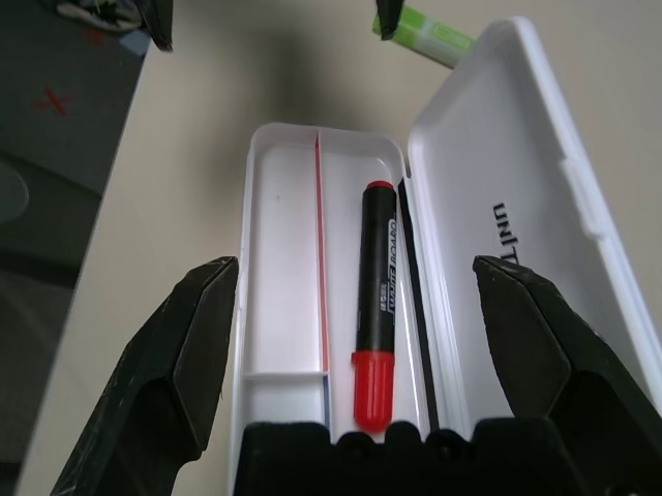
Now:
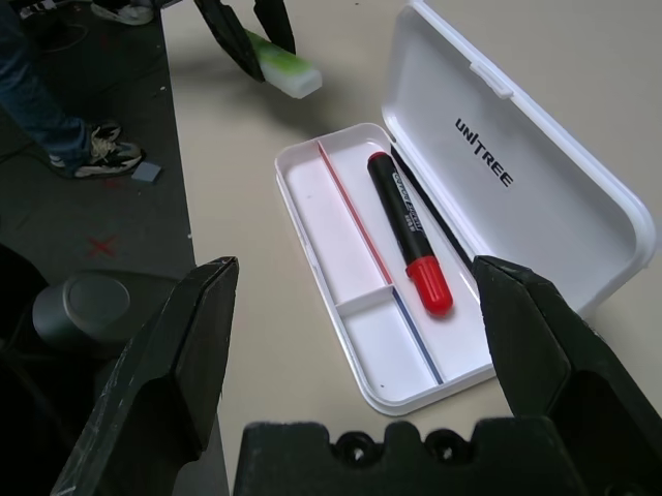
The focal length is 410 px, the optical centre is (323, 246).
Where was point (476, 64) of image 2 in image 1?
[571, 162]
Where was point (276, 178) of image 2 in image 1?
[248, 155]
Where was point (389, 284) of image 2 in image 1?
[323, 370]
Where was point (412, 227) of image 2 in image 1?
[383, 305]
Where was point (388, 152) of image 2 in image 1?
[395, 186]
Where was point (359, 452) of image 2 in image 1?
on the gripper
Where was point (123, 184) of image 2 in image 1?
[106, 45]
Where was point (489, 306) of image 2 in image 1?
on the gripper
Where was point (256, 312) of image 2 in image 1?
hidden
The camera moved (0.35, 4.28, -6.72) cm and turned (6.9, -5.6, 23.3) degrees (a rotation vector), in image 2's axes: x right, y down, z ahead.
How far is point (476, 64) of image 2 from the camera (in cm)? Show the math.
In image 1: (571, 162)
Lens distortion: small
With the camera's turn undone = (571, 162) rotated by (-6.9, 5.6, -23.3) degrees = (572, 106)
Disparity in x = 572 − 476 = 96 px
Pixels from centre = 572 − 323 = 249 px
Depth = (focal length × move right − pixels from centre × move ahead) ÷ disparity = (410 × 0.35 − 249 × (-6.72)) ÷ 96 = (143.5 − (-1673.28)) ÷ 96 = 1816.78 ÷ 96 = 18.9 cm
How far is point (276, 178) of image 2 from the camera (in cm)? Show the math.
In image 1: (248, 155)
Lens distortion: small
With the camera's turn undone = (248, 155) rotated by (-6.9, 5.6, -23.3) degrees = (270, 233)
Disparity in y = 233 − 178 = 55 px
Pixels from centre = 233 − 246 = -13 px
Depth = (focal length × move down − pixels from centre × move ahead) ÷ disparity = (410 × 4.28 − (-13) × (-6.72)) ÷ 55 = (1754.8 − 87.36) ÷ 55 = 1667.44 ÷ 55 = 30.3 cm
